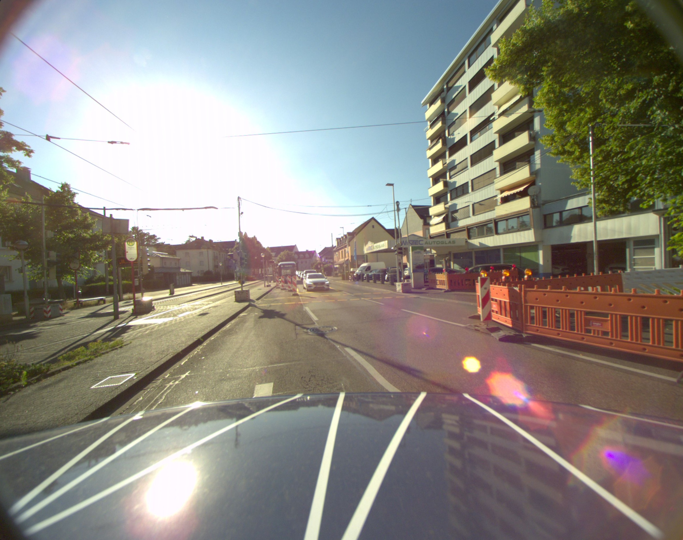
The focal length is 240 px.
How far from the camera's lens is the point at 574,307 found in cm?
414

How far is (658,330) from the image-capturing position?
3.33 m

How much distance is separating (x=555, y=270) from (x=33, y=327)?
108 ft

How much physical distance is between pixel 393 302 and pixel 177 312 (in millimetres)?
11147

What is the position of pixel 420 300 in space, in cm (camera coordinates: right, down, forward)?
(401, 146, 1242)

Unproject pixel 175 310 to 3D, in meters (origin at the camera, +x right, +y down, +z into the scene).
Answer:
(-9.15, 2.06, 13.15)

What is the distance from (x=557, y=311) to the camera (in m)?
4.36

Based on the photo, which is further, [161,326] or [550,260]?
[550,260]

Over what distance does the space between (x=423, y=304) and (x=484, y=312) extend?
548cm

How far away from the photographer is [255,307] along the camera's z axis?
11.8 m

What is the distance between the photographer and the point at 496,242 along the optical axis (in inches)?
895

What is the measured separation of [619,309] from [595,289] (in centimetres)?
481

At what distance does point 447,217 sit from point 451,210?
962 mm

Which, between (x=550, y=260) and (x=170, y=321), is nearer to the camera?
(x=170, y=321)

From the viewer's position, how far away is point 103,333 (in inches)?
327

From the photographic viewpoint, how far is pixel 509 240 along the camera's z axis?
21333mm

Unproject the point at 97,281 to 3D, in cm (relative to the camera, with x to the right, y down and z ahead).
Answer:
(-2894, 108, 2829)

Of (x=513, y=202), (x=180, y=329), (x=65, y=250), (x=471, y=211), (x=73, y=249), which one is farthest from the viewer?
(x=471, y=211)

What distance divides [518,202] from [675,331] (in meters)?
21.1

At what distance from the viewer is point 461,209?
92.4 ft

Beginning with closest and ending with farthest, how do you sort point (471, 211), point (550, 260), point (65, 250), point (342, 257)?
point (65, 250)
point (550, 260)
point (471, 211)
point (342, 257)

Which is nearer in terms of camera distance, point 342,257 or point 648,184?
point 648,184

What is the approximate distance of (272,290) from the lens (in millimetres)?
22983
